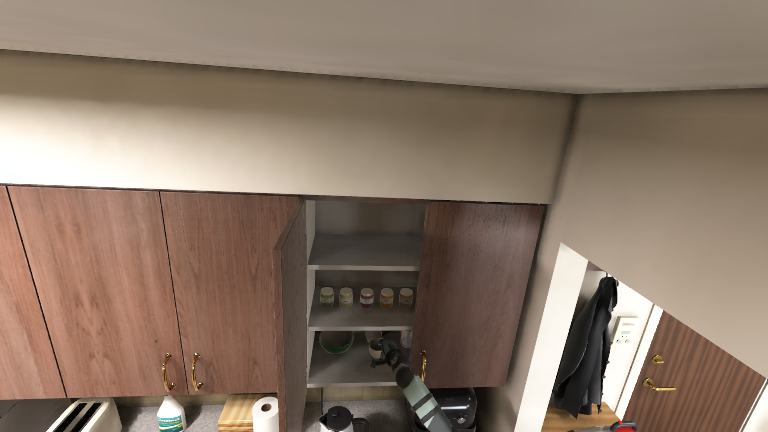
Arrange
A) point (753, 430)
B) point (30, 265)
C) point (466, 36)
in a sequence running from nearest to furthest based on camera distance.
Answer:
point (466, 36), point (30, 265), point (753, 430)

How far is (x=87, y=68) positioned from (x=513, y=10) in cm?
107.6

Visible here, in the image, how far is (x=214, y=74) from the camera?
0.895 meters

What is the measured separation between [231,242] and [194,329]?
35.1 centimetres

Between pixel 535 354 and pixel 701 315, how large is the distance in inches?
25.12

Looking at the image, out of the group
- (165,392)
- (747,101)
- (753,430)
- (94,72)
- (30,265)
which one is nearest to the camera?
(747,101)

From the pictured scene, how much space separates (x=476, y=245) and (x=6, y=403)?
185.8cm

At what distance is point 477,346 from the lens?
1.288 metres

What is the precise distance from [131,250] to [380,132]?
84.0 cm

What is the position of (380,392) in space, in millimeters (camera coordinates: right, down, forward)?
(-18, 914, 1762)

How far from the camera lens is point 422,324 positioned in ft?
4.041

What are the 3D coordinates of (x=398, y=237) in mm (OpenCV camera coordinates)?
(61, 91, 1440)

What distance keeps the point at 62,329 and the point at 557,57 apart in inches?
60.34

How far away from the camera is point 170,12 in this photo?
0.311 metres

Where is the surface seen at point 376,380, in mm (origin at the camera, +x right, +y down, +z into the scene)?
(-29, 643, 1330)

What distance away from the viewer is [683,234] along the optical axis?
2.235 feet

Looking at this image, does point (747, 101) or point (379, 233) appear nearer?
point (747, 101)

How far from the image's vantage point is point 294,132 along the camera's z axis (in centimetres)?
96.1

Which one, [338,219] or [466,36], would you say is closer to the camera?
[466,36]

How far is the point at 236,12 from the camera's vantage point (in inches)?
11.57

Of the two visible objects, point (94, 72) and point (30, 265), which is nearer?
point (94, 72)

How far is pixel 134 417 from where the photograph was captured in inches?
62.54

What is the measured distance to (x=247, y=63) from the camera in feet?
2.515
